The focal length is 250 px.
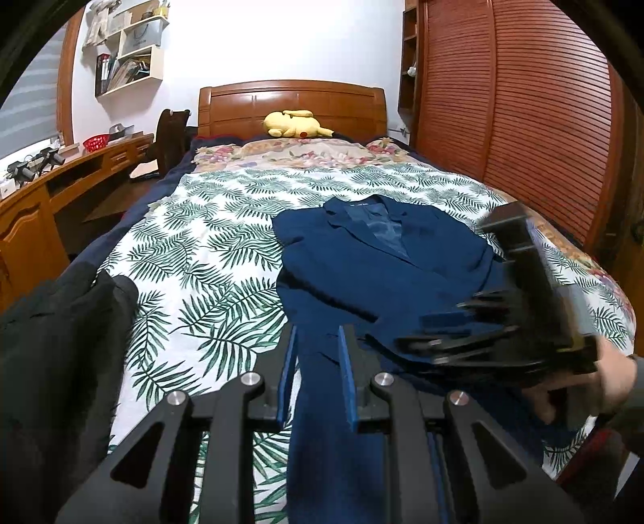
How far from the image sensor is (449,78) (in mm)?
1027

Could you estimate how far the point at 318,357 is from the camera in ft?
0.72

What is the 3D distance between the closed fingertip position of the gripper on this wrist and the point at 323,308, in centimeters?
17.7

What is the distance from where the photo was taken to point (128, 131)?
133.6 centimetres

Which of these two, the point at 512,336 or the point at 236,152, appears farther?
the point at 236,152

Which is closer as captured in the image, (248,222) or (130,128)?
(248,222)

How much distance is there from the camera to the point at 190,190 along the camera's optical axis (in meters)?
0.76

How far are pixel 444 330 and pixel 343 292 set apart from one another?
0.455ft

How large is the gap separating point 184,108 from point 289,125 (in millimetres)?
915

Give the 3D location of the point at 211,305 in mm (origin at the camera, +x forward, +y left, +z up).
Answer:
(323, 153, -52)

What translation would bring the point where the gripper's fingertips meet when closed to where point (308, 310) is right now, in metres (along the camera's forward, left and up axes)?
(0.168, 0.014, -0.017)

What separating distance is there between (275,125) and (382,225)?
129.4 cm

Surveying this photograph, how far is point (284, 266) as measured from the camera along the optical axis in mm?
356

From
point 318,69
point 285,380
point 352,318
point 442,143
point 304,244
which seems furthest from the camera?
point 318,69

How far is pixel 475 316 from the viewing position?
202 mm

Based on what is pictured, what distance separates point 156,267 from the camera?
0.39 meters

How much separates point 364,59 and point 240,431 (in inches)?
90.92

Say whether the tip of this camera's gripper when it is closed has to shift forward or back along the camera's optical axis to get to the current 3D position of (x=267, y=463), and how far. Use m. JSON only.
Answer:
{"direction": "forward", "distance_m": 0.021}

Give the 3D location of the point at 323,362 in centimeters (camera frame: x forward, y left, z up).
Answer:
(21.5, -0.3, -8.5)

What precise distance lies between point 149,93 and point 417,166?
2053 mm

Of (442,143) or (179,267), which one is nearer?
(179,267)

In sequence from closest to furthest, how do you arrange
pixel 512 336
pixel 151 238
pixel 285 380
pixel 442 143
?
pixel 285 380 < pixel 512 336 < pixel 151 238 < pixel 442 143

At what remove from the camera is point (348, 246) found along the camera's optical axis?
0.44m

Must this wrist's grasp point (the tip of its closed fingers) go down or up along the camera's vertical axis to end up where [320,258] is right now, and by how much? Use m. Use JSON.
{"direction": "up", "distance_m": 0.050}

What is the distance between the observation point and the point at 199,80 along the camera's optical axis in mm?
1324

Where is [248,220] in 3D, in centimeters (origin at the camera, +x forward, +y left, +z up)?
(55.1, 16.5, 11.1)
